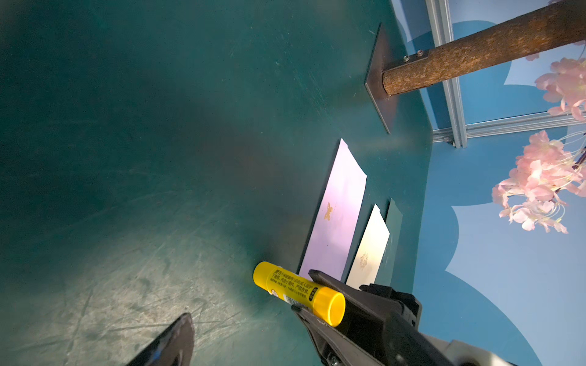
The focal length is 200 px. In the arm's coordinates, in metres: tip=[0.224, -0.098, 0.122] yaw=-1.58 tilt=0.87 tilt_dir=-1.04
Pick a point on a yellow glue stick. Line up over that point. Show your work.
Yellow glue stick: at (294, 288)
Spot straight below the gripper: (195, 253)
Gap right in the image ≈ 0.060 m
Gap up in the image ≈ -0.030 m
Image right, in the arm's axes = (cos(yaw), sin(yaw)) = (cos(-1.58), sin(-1.58)) = (-0.009, -1.000)
Image up, in the arm's axes = (-sin(yaw), cos(yaw)) = (1.000, -0.009)
Move = gap right × image right + gap up × image up = 0.060 × (-0.009, -1.000) + (-0.030) × (1.000, -0.009) = (-0.031, -0.060) m
Goal = tip + move = (0.224, -0.098) + (-0.031, -0.060) = (0.193, -0.158) m
Distance to move = √((-0.031)² + (-0.060)²) = 0.068 m
Lined up before the move (within 0.02 m)? 0.068 ≥ 0.02, so no
